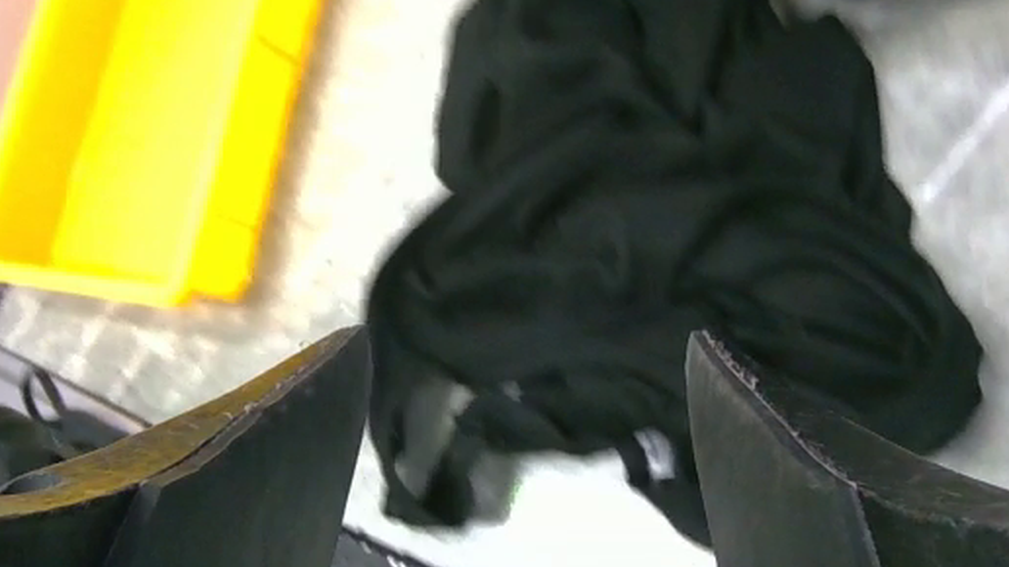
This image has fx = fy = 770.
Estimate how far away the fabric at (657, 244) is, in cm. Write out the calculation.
Actual size ~ 26.9 cm
Opposite edges: (414, 228), (926, 262)
Size in pixels = sqrt((926 - 414)**2 + (262 - 228)**2) = 513 px
Depth = focal length * actual size / size in pixels = 770 * 26.9 / 513 = 40.4 cm
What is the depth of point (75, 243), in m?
0.611
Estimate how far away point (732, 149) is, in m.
0.360
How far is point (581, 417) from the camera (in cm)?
39.4
